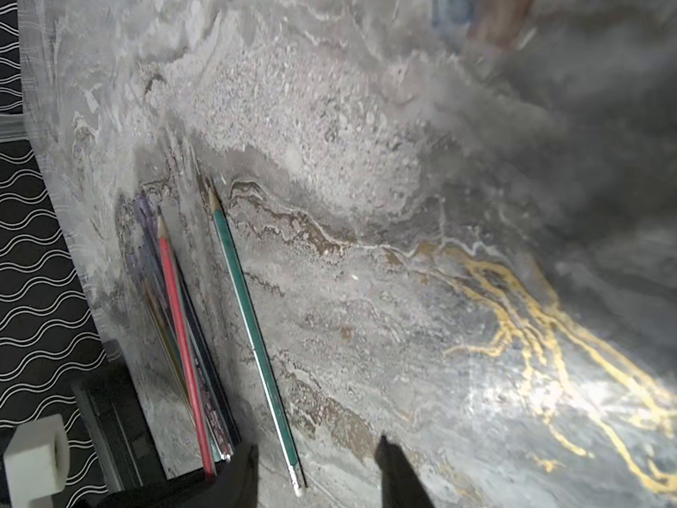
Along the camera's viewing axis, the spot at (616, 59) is eight centimetres out.
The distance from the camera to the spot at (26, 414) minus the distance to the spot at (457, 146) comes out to fifty-seven centimetres.
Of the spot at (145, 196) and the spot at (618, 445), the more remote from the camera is the spot at (145, 196).
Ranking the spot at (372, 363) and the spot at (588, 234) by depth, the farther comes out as the spot at (372, 363).
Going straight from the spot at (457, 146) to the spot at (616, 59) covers four centimetres.
